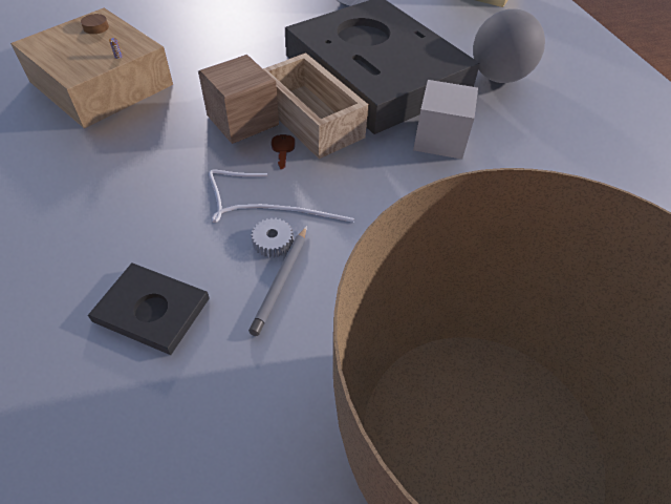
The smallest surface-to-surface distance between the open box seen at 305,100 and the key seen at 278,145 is 0.4 centimetres.
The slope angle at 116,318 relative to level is 0°.
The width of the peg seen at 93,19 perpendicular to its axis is 2.3 centimetres.
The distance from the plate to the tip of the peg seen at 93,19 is 0.8 centimetres.
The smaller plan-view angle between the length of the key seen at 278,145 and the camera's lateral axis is 90°.
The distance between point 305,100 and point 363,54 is 7.1 centimetres.
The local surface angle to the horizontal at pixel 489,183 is 90°.
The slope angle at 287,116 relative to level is 90°.
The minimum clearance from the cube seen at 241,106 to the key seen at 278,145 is 1.3 centimetres.
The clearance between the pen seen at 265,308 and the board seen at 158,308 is 3.7 centimetres.
